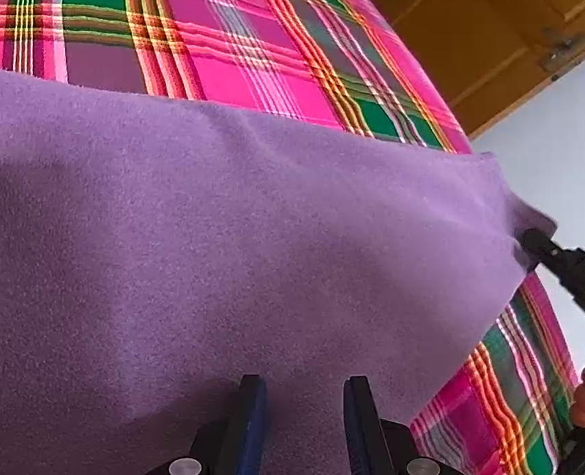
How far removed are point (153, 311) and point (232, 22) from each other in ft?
0.66

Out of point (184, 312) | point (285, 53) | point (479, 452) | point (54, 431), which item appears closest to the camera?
point (54, 431)

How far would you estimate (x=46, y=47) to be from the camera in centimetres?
14.3

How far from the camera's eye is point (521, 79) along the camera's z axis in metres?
1.14

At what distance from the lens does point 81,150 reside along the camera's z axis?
0.12m

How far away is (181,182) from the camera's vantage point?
143 mm

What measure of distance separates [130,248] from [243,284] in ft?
0.13

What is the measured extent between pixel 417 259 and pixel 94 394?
6.57 inches

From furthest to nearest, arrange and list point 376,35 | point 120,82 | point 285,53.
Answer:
point 376,35, point 285,53, point 120,82

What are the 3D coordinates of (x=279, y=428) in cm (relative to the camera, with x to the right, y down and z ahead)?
(-0.4, 5.9, 12.1)

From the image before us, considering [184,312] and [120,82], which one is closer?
[184,312]

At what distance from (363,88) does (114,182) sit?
23.4 cm

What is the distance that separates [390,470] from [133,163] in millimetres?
118

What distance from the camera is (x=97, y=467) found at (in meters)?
0.09

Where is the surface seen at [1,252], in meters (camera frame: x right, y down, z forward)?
(-0.078, 0.002, 0.093)

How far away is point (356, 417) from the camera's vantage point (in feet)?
0.32

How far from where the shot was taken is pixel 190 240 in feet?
0.45

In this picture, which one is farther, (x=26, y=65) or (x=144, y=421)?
(x=26, y=65)

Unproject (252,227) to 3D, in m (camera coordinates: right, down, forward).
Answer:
(-0.015, -0.004, 0.155)

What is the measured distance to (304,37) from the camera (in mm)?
293

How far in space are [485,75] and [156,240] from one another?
142.3 centimetres

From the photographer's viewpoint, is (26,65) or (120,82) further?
(120,82)

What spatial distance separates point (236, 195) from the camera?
0.515ft
